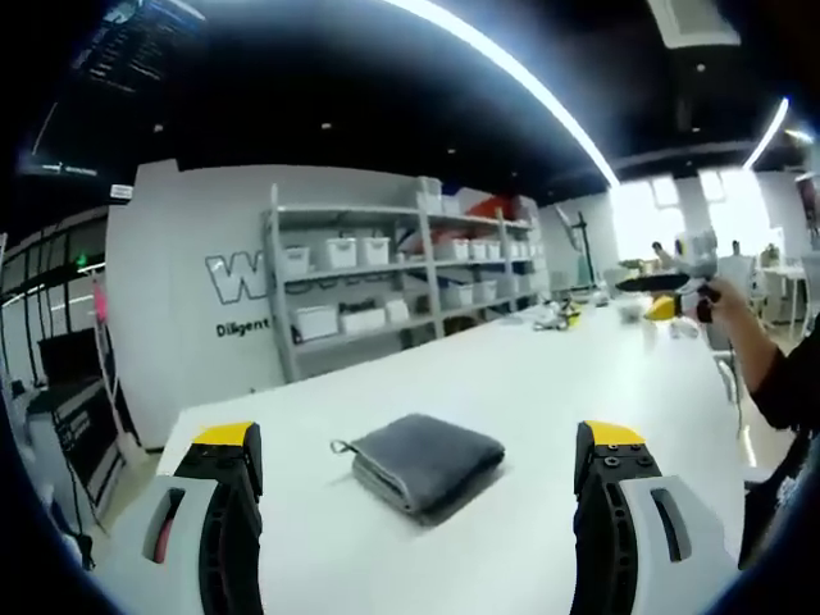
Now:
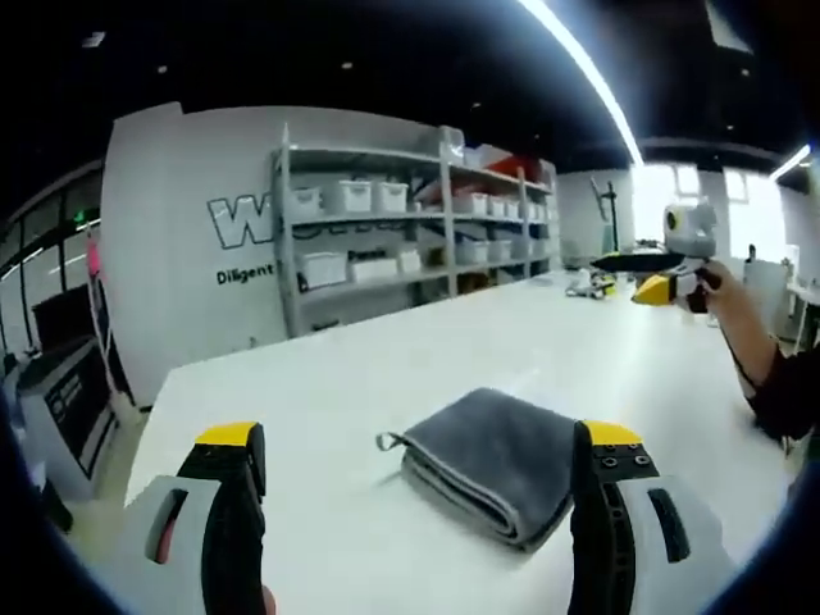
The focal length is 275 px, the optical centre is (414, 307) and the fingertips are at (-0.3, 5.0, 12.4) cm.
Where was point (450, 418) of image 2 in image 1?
[387, 433]
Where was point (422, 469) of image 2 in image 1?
[364, 469]
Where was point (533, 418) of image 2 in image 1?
[445, 430]
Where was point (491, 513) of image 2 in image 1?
[400, 493]
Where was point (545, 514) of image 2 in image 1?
[437, 492]
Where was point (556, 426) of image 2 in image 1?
[462, 436]
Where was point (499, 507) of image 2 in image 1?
[401, 487]
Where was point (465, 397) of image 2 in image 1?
[401, 419]
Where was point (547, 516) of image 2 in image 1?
[439, 494]
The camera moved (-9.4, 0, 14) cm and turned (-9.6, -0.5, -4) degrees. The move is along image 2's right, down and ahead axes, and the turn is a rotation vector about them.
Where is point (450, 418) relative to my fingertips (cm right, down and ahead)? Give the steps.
Same point in image 1: (387, 433)
Lens distortion: too large to triangulate
Estimated depth ~ 30.7 cm
Right of the camera ~ 4.3 cm
Down from the camera ~ 13.3 cm
Offset = (right, down, depth) - fingertips = (4.3, 13.3, 30.7) - (-0.3, 5.0, 12.4) = (4.6, 8.3, 18.3) cm
Would closing now pinch that exact spot? no
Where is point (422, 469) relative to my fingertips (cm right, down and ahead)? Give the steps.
Same point in image 1: (364, 469)
Lens distortion: too large to triangulate
Estimated depth ~ 25.3 cm
Right of the camera ~ 0.8 cm
Down from the camera ~ 17.1 cm
Offset = (right, down, depth) - fingertips = (0.8, 17.1, 25.3) - (-0.3, 5.0, 12.4) = (1.1, 12.1, 12.9) cm
Would closing now pinch that exact spot? no
